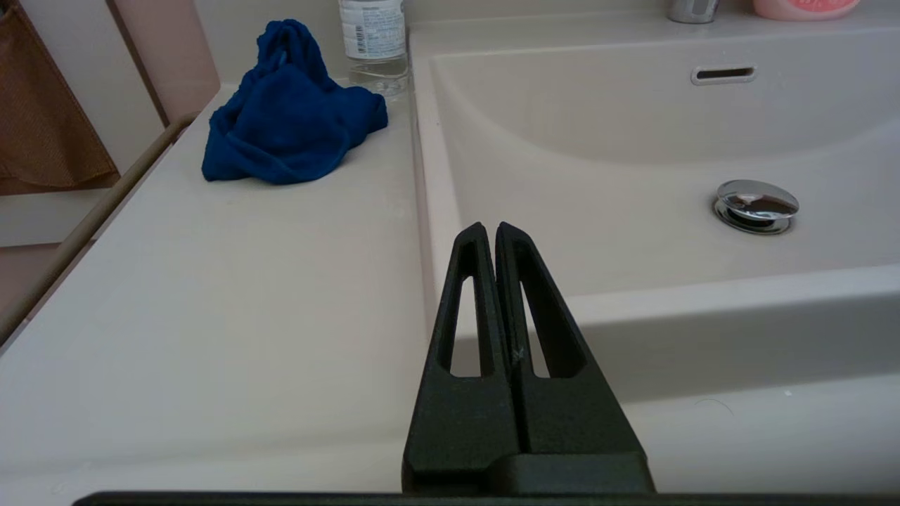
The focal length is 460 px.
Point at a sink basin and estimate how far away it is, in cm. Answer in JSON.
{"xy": [582, 148], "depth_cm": 46.8}
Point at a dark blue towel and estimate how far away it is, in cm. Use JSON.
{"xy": [289, 125], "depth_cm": 35.1}
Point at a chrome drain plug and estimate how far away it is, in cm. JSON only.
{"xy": [754, 206], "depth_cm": 41.2}
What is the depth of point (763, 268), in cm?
36.3
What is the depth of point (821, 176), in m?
0.448
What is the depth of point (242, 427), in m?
0.200
